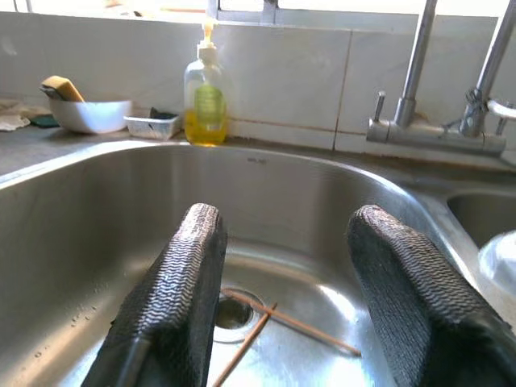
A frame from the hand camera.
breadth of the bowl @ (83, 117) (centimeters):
5.2
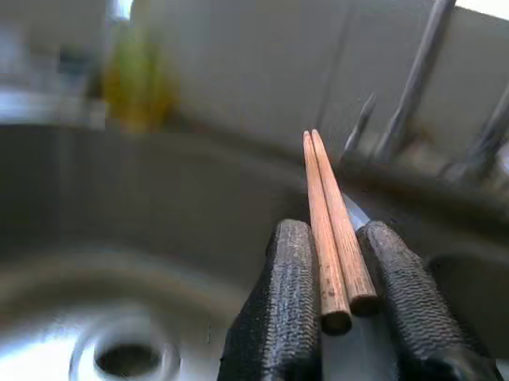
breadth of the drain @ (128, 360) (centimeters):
3.9
